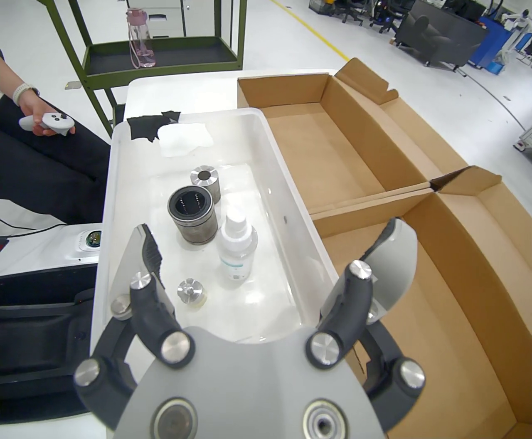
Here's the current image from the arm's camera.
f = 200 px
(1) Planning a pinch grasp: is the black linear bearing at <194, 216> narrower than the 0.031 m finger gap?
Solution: No.
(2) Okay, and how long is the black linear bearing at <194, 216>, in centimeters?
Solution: 7.7 cm.
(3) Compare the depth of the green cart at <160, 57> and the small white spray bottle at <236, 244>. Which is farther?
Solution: The green cart.
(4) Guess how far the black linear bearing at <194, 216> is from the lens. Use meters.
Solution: 0.219 m.
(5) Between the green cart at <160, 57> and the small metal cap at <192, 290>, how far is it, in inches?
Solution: 44.9 in.
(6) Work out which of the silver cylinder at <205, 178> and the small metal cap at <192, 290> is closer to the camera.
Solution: The small metal cap.
